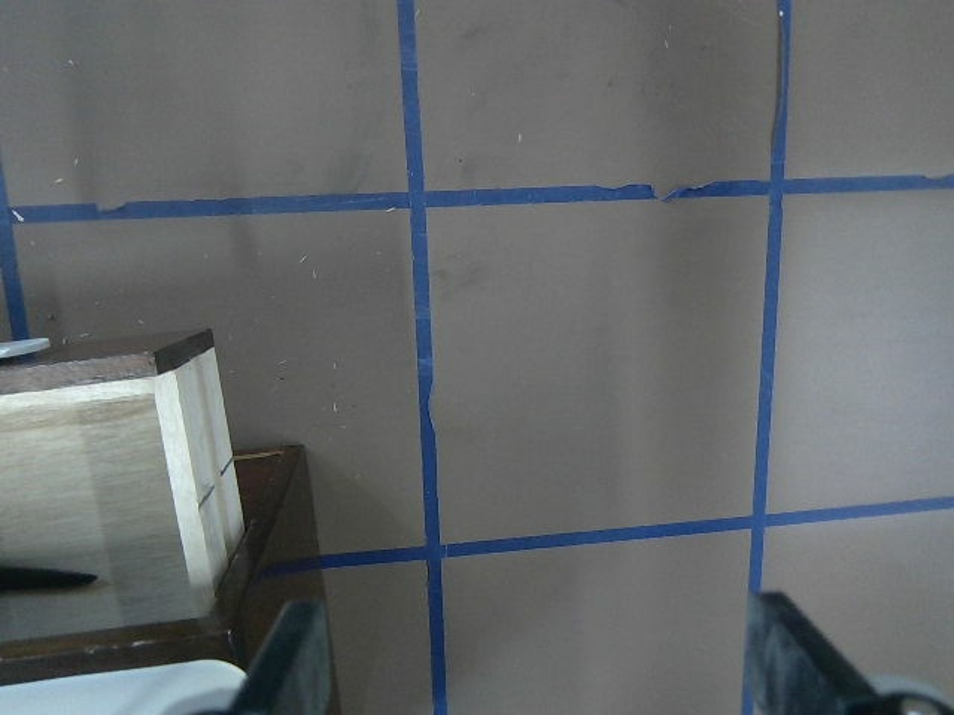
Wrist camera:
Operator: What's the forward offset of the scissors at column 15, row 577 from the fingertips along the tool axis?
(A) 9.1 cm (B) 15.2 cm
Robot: B
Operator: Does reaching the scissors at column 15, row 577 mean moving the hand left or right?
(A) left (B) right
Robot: A
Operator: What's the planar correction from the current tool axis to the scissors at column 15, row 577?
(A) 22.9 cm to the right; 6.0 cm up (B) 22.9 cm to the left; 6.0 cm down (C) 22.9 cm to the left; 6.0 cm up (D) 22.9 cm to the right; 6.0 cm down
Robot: B
